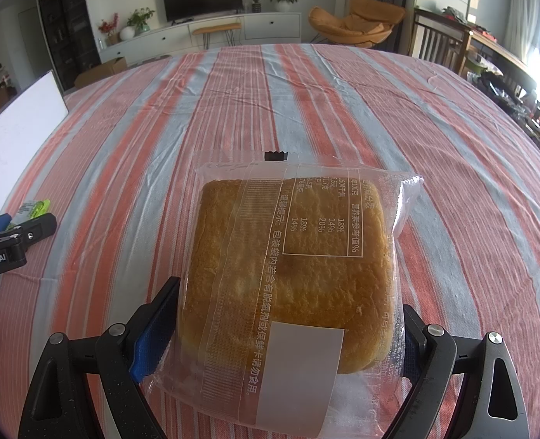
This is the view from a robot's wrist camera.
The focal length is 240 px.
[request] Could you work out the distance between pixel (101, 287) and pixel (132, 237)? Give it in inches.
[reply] 1.6
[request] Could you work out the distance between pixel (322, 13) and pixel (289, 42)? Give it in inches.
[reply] 29.8
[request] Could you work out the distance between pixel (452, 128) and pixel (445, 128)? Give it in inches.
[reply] 0.7
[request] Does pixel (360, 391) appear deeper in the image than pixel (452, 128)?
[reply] no
